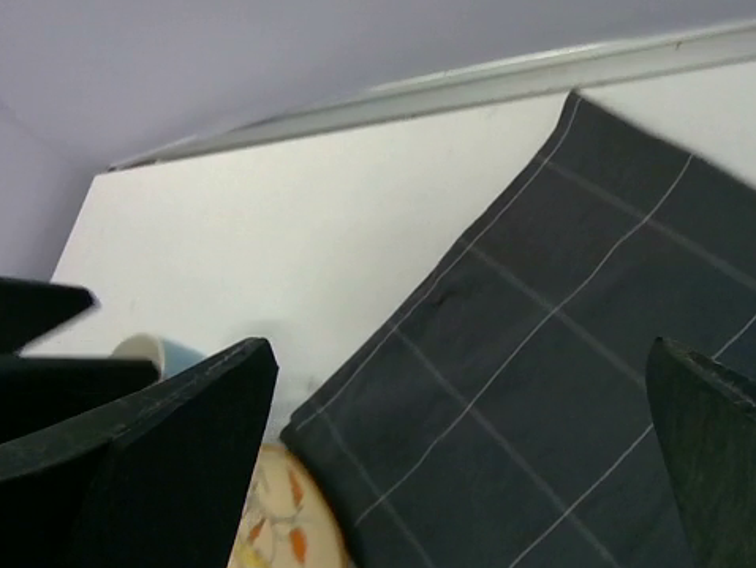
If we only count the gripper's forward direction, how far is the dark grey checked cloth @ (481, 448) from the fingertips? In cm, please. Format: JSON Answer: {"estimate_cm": 9.6}
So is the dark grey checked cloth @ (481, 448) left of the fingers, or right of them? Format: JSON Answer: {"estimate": "right"}
